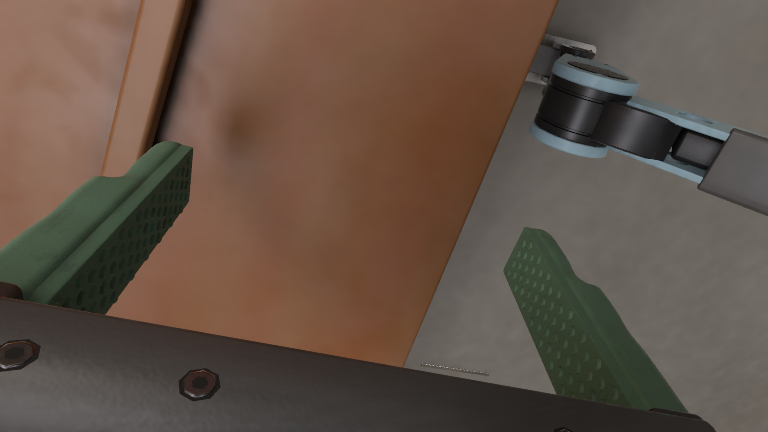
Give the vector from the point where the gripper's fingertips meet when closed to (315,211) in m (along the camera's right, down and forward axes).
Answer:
(-0.020, -0.001, 0.031)

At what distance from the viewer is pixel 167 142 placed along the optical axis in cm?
13.5

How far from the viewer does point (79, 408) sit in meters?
0.05

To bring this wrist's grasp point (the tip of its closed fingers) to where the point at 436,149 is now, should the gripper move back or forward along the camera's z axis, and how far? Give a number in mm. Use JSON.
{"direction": "forward", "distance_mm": 22}

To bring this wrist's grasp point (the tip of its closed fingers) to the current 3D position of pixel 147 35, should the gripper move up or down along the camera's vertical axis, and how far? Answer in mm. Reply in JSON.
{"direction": "up", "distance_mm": 54}

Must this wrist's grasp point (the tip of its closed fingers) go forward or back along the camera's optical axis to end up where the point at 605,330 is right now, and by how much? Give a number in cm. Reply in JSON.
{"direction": "back", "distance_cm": 4.0}

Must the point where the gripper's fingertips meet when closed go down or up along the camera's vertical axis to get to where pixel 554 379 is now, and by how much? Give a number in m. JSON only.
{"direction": "down", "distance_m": 0.044}

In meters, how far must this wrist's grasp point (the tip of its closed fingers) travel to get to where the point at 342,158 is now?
0.03

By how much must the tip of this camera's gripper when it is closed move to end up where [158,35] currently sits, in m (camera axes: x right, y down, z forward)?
(-0.061, -0.054, -0.014)

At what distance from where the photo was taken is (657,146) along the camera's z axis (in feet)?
1.54

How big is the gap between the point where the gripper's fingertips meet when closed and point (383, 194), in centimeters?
3.2

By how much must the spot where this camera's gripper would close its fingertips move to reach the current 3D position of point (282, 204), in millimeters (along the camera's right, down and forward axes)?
(-33, -4, 29)

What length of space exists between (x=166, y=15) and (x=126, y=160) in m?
0.05

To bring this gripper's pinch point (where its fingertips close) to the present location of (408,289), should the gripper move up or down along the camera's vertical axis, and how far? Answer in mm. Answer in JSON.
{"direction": "down", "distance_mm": 34}

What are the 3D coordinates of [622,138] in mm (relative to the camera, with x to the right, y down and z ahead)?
(254, -82, 483)

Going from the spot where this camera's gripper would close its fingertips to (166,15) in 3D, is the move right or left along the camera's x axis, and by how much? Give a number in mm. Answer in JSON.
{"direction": "left", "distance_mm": 58}

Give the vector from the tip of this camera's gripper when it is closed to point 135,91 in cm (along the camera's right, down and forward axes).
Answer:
(-7.2, -3.9, -0.7)

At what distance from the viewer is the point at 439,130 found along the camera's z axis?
0.559 ft
